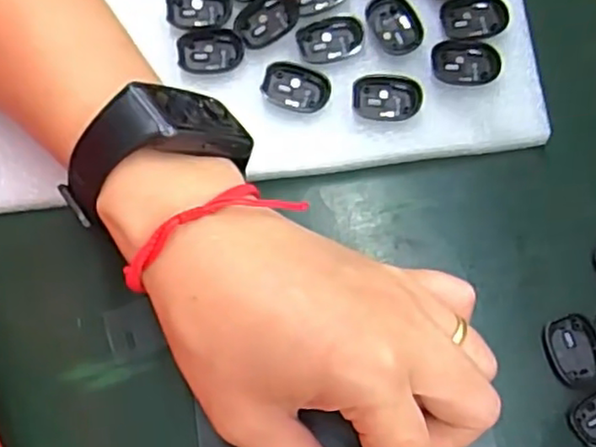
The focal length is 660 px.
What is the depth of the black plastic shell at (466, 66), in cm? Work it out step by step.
Opposite edges: (431, 61), (501, 66)
Physical span ≈ 2.9 cm
Span in pixels = √((501 − 431)² + (66 − 61)²) = 70 px
Depth = focal length × physical span ÷ span in pixels = 660 × 2.9 ÷ 70 = 27.3 cm
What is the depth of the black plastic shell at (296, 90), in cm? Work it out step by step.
Opposite edges: (264, 77), (329, 99)
Physical span ≈ 2.8 cm
Span in pixels = √((329 − 264)² + (99 − 77)²) = 69 px
Depth = focal length × physical span ÷ span in pixels = 660 × 2.8 ÷ 69 = 26.8 cm
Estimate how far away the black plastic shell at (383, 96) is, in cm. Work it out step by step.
Opposite edges: (352, 98), (422, 98)
Physical span ≈ 2.8 cm
Span in pixels = 422 − 352 = 70 px
Depth = focal length × physical span ÷ span in pixels = 660 × 2.8 ÷ 70 = 26.4 cm
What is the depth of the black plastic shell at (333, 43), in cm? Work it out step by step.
Opposite edges: (299, 50), (363, 30)
Physical span ≈ 2.8 cm
Span in pixels = √((363 − 299)² + (50 − 30)²) = 67 px
Depth = focal length × physical span ÷ span in pixels = 660 × 2.8 ÷ 67 = 27.6 cm
